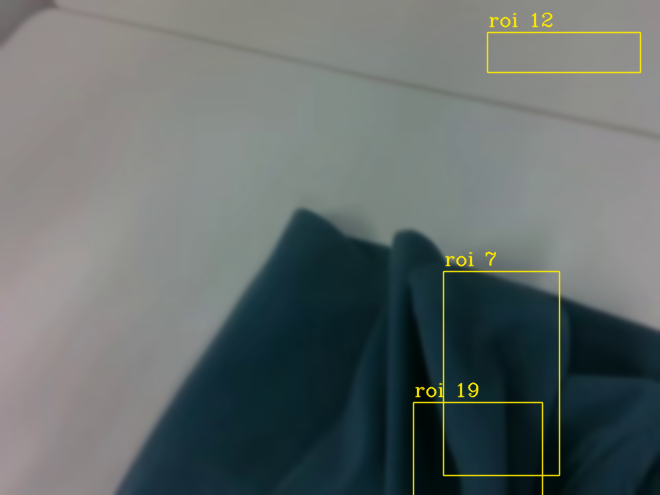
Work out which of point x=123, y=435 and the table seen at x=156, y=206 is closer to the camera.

Point x=123, y=435 is in front.

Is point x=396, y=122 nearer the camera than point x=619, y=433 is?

nope

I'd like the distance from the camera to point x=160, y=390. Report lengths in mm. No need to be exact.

It's about 339 millimeters away.

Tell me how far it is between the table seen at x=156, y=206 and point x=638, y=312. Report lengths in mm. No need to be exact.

Roughly 288 millimeters.

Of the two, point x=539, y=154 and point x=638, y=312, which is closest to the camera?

Should be point x=638, y=312.

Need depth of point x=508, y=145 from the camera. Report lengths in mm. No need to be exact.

Roughly 346 millimeters.

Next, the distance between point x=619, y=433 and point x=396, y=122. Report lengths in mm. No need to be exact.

~226 millimeters

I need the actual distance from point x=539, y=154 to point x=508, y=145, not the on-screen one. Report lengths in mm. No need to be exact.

Just about 18 millimeters.

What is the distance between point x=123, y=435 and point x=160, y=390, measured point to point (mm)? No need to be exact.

Looks like 29 millimeters.

